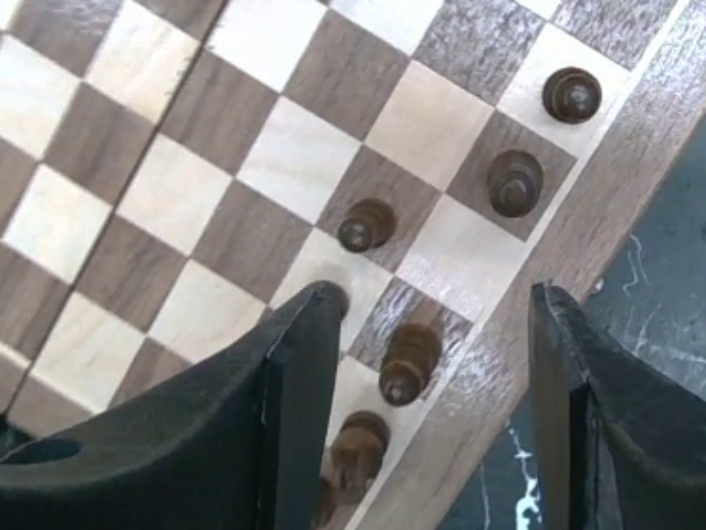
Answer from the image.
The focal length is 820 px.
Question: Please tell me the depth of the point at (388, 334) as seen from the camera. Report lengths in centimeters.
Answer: I'd say 26.7 cm.

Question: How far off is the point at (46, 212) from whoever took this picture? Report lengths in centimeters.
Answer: Close to 28.4 cm.

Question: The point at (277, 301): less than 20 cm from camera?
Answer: Nope

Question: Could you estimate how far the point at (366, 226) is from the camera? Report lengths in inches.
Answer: It's 9.3 in away.

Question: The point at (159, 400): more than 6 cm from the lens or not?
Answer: Yep

